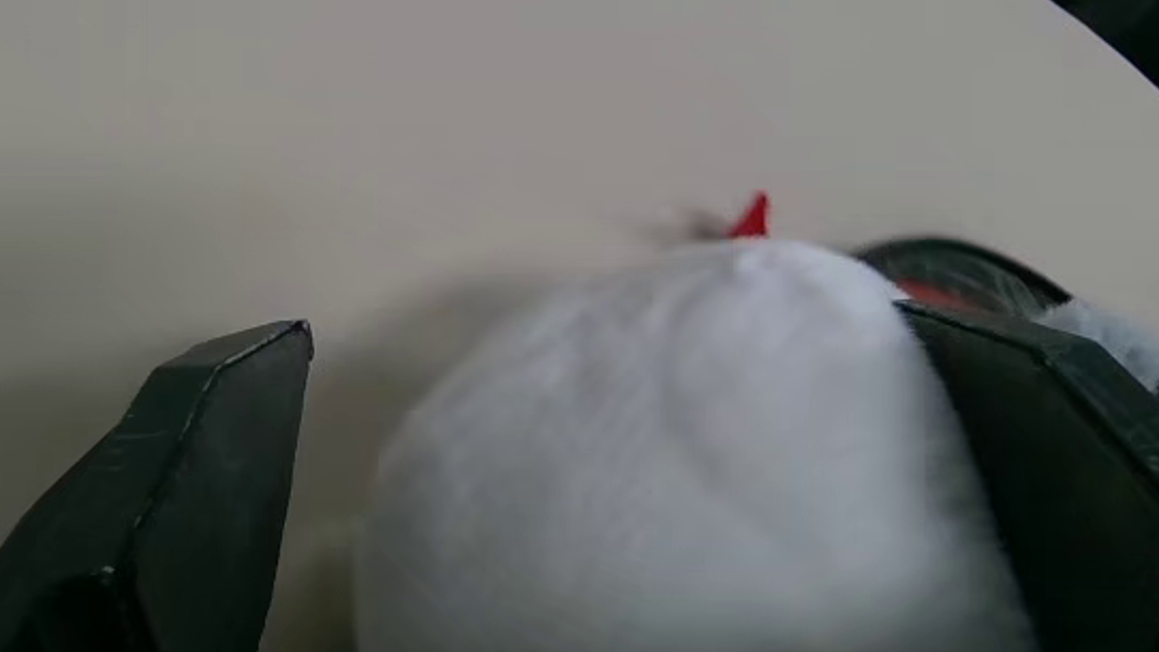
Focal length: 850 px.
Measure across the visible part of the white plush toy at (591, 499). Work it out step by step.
True span ≈ 6.1 cm
Edge pixels: (372, 506), (979, 488)
Apparent span = √((979 − 372)² + (506 − 488)²) = 607 px
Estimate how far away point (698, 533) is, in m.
0.073
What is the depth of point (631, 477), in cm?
7.7
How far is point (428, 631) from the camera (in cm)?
7.7
